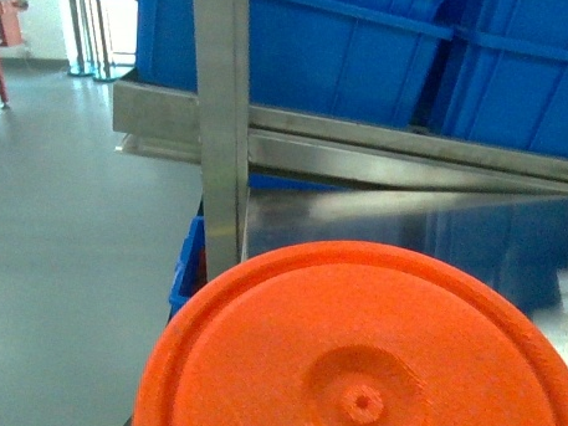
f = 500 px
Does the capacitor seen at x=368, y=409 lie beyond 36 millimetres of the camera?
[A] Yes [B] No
[A] Yes
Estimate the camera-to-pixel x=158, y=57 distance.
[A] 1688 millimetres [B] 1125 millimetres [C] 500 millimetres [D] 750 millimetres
[D] 750 millimetres
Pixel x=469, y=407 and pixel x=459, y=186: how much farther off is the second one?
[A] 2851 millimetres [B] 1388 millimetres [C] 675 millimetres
[C] 675 millimetres
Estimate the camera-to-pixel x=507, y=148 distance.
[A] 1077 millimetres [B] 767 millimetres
[B] 767 millimetres
